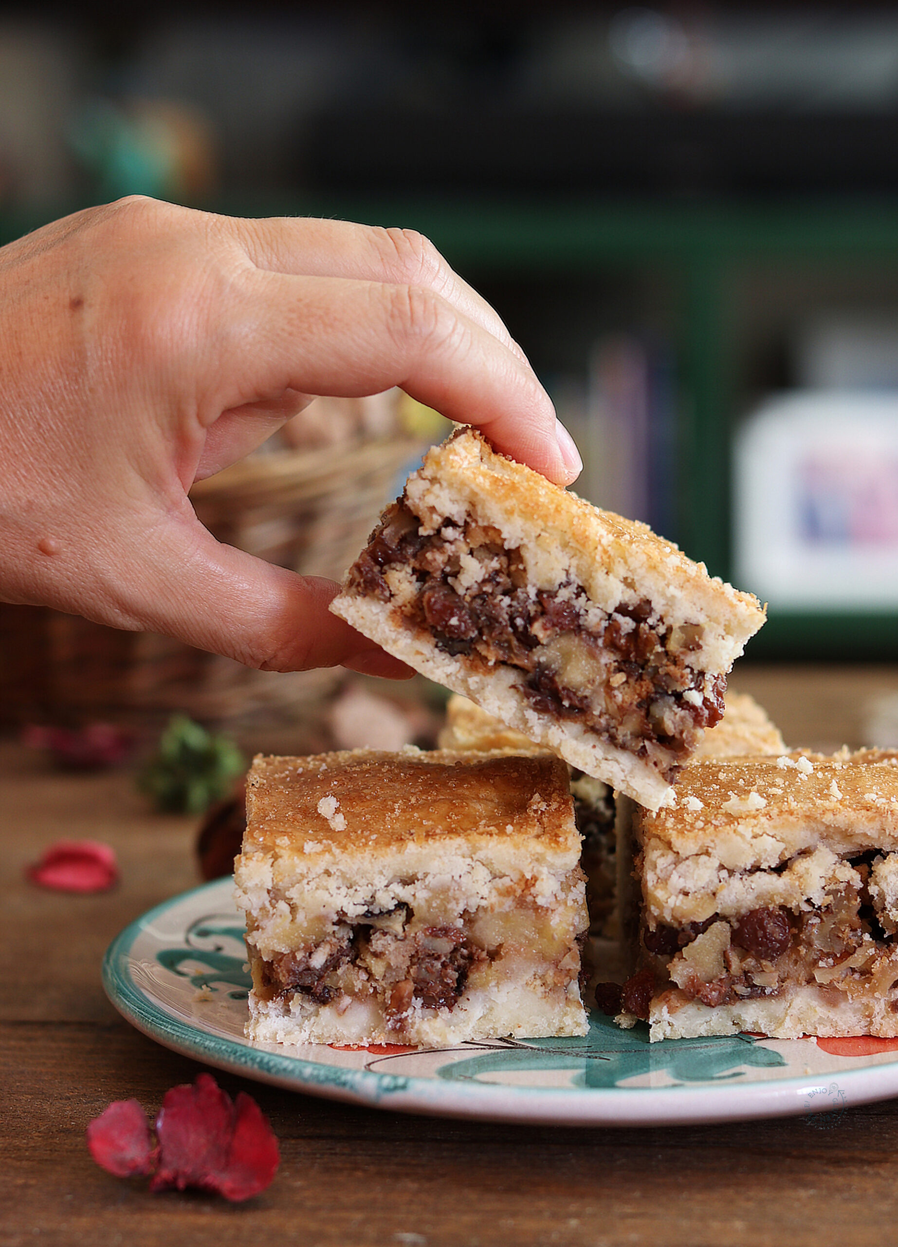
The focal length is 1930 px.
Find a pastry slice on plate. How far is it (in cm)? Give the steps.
Position in the image: (411, 898)
Opposite edges: (237, 891), (585, 908)
Size in the image = √((585 - 237)² + (908 - 891)²) = 348 px
Physical size ≈ 4.8 cm
Depth = focal length · physical size / size in the image = 1930 · 4.8 / 348 = 26.6 cm
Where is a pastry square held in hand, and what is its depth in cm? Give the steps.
Position in the image: (552, 616)
Opposite edges: (384, 515), (716, 713)
Size in the image = √((716 - 384)² + (713 - 515)²) = 387 px
Physical size ≈ 5.5 cm
Depth = focal length · physical size / size in the image = 1930 · 5.5 / 387 = 27.4 cm
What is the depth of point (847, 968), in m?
0.266
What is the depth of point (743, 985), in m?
0.265
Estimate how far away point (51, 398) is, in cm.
24.9
